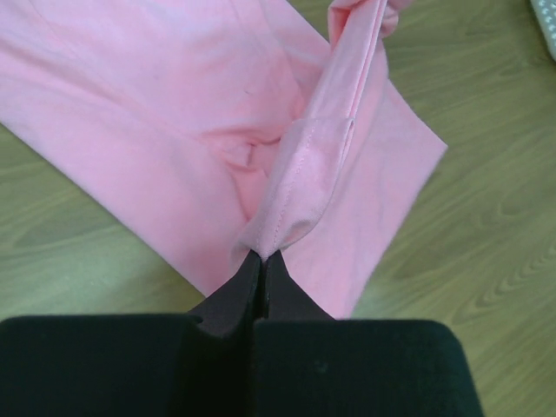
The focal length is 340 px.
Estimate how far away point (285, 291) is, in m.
0.094
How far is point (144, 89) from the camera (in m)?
0.259
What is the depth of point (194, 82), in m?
0.269
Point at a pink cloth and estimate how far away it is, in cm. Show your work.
Pixel: (230, 134)
Opposite edges: (46, 158), (439, 158)
Span in the image = 439 - 46 = 393 px
True span ≈ 34.3 cm
Depth = focal length * true span / span in the image = 340 * 34.3 / 393 = 29.7 cm
